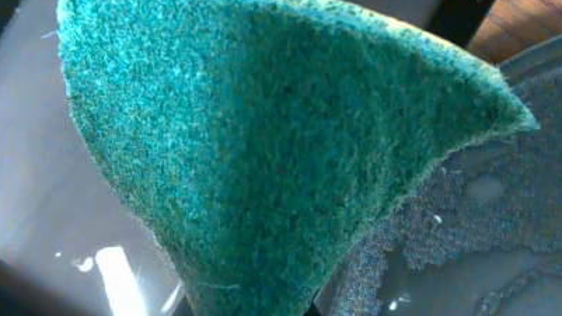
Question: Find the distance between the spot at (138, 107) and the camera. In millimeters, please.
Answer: 62mm

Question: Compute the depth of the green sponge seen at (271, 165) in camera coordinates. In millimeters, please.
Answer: 63mm

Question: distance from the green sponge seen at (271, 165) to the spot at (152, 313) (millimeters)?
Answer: 184mm

